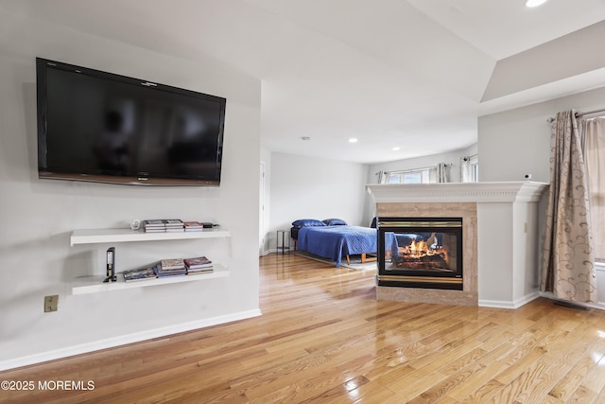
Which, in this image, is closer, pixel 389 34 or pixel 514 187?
pixel 389 34

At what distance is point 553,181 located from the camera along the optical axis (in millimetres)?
3043

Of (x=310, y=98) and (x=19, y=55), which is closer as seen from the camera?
(x=19, y=55)

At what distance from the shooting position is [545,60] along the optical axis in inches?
104

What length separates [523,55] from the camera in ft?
8.87

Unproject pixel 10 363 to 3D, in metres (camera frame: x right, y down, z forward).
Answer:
(-1.89, 1.05, 1.81)

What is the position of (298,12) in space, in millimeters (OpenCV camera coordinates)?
(-30, -1319, 1943)

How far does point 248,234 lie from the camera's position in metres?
2.70

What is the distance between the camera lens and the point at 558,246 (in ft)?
9.70

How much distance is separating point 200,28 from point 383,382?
2682 millimetres

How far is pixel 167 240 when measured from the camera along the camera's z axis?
2.31 metres

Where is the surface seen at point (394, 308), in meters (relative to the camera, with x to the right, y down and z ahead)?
(0.96, 1.11, 2.90)

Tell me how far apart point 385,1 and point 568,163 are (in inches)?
102

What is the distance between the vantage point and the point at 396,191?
314cm

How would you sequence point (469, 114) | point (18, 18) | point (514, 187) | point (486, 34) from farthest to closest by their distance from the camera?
point (469, 114) > point (514, 187) > point (486, 34) > point (18, 18)

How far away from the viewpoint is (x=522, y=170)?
11.3 ft

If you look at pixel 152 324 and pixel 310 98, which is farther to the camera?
pixel 310 98

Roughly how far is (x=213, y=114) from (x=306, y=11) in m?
1.04

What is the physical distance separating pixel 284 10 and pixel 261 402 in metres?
2.45

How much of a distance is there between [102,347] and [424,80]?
365 centimetres

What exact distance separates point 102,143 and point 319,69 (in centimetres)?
190

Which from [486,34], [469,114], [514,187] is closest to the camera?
[486,34]

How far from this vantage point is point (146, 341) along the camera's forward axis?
7.17 feet
